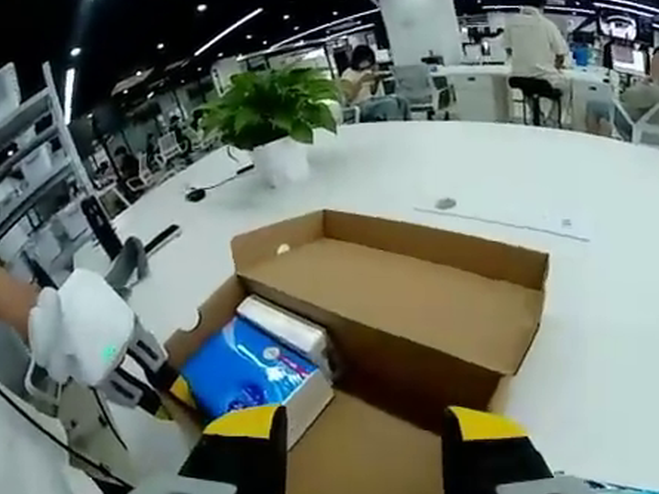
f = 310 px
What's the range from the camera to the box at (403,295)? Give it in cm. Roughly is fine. 28 centimetres.
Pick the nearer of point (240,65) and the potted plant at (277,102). The potted plant at (277,102).
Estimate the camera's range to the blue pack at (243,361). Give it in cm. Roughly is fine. 27 centimetres.
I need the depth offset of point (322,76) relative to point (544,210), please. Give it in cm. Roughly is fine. 27 centimetres.
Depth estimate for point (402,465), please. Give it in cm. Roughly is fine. 20 centimetres.
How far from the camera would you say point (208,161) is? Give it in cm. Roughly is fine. 158 centimetres.
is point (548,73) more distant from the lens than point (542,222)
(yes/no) Yes.
